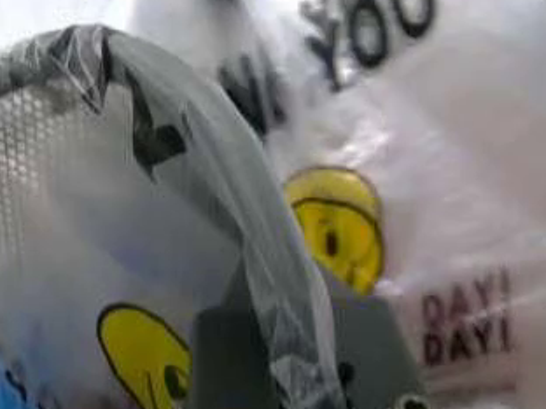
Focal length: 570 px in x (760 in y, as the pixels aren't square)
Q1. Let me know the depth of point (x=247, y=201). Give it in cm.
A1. The camera is 11.2 cm from point (x=247, y=201).

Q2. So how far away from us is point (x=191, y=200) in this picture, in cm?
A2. It's about 13.8 cm away.

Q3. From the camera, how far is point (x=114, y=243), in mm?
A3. That's 159 mm.

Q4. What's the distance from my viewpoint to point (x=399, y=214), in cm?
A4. The camera is 33.2 cm from point (x=399, y=214).

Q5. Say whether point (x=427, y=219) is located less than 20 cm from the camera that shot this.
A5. no

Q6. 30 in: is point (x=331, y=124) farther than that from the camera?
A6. no

